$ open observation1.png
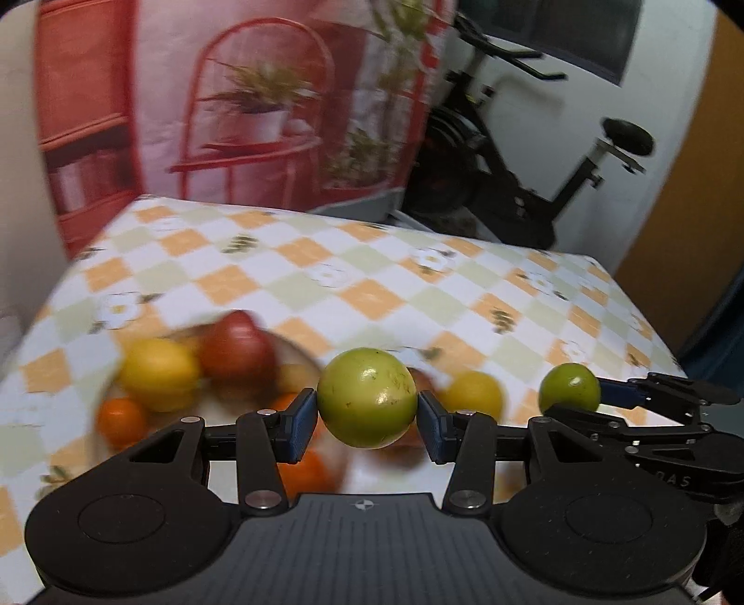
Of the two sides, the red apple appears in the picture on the left.
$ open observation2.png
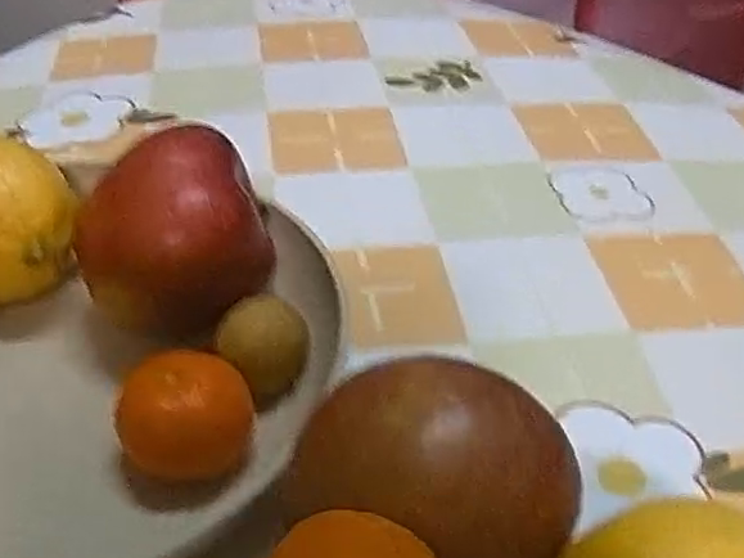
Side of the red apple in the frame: left.
